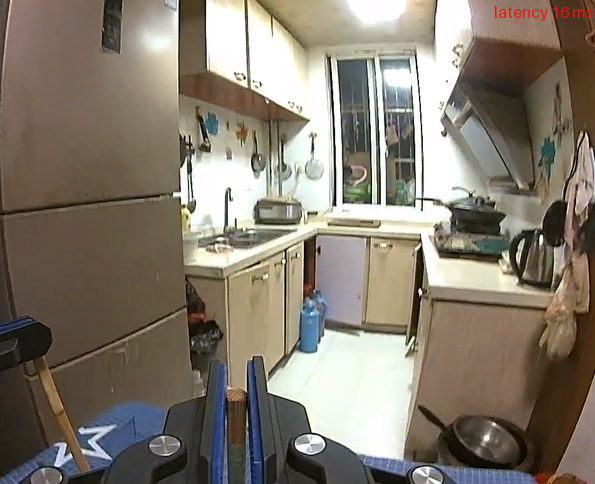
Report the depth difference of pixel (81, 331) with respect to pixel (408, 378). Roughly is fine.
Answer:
-1.4 m
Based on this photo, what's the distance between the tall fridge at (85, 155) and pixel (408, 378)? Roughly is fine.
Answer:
2.1 m
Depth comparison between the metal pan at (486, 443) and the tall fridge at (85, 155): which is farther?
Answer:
The metal pan
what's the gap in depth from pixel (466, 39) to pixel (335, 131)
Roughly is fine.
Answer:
2.0 m
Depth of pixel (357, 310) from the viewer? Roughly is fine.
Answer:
2.9 m
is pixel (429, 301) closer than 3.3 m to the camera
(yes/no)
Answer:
Yes
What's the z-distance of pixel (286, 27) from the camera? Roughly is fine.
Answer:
2.6 m
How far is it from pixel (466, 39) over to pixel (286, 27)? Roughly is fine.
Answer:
1.8 m
